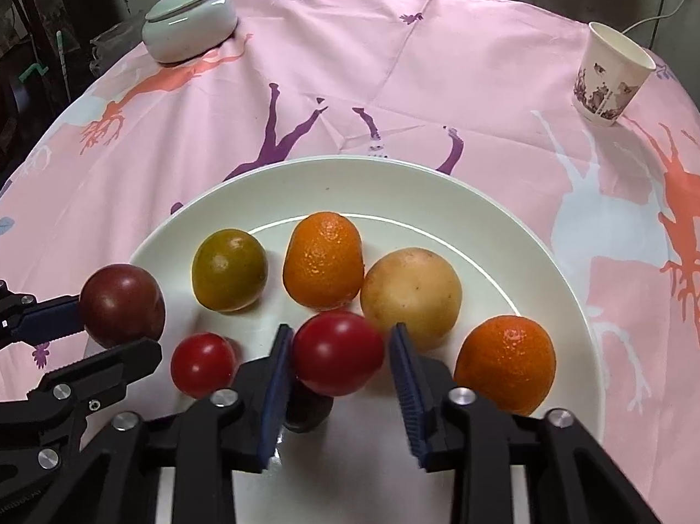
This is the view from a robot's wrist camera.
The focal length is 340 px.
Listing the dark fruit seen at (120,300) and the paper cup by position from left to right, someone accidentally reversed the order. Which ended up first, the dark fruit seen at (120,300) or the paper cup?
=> the paper cup
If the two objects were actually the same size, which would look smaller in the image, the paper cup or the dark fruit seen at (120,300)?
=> the paper cup
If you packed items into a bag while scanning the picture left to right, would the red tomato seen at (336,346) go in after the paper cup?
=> no
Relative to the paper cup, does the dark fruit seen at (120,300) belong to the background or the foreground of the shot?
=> the foreground
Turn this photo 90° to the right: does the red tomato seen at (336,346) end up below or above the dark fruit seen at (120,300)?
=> below
